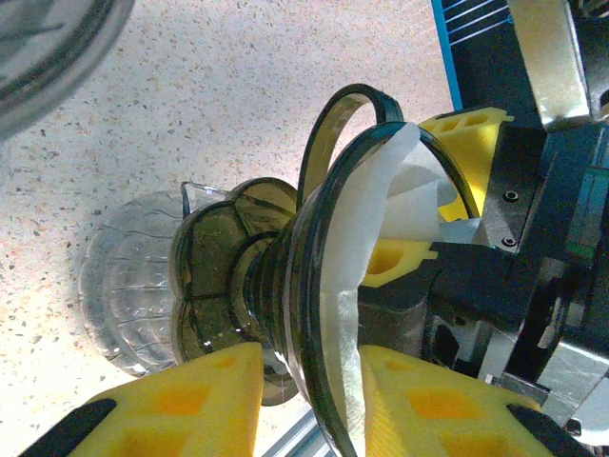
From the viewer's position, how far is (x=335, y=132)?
0.142 m

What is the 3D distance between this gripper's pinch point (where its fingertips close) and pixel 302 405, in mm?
236

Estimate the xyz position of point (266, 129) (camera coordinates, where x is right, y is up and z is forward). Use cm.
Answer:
(-3.0, 8.0, 30.1)

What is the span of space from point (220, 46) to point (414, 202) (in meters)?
0.226

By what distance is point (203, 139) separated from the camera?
25.9 cm

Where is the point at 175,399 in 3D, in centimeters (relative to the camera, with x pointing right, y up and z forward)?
(-2.4, -3.2, 6.9)

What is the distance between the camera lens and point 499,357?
0.085m

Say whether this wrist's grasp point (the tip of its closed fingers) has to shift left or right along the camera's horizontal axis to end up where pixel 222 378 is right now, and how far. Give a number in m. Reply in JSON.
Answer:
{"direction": "left", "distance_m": 0.017}

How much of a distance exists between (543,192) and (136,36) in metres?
0.242

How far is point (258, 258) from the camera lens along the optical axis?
0.506 ft

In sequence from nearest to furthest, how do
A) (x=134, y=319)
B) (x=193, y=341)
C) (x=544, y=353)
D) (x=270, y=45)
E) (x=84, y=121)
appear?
(x=544, y=353)
(x=193, y=341)
(x=134, y=319)
(x=84, y=121)
(x=270, y=45)

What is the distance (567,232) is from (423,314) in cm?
4.1

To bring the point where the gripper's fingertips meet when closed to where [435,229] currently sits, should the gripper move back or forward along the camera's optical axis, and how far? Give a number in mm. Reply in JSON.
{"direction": "forward", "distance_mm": 24}

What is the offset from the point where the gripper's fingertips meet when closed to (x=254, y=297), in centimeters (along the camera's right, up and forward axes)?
(-2.0, 0.9, 4.4)

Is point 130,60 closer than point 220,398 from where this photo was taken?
No

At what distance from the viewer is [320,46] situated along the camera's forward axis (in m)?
0.360

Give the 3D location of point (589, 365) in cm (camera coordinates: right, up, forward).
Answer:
(5.9, -2.8, 7.6)

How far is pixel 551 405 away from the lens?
8.8 centimetres

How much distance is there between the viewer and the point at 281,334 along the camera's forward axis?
0.322 feet

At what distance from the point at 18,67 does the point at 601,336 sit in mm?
256

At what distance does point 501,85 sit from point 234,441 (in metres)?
0.665

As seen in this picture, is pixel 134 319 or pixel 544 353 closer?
pixel 544 353

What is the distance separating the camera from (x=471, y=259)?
0.304 ft

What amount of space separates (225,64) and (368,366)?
263mm

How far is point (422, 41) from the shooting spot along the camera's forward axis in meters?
0.523

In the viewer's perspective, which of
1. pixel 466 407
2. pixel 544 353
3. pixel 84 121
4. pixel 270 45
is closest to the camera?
pixel 466 407

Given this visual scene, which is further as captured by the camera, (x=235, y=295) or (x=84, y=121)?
(x=84, y=121)
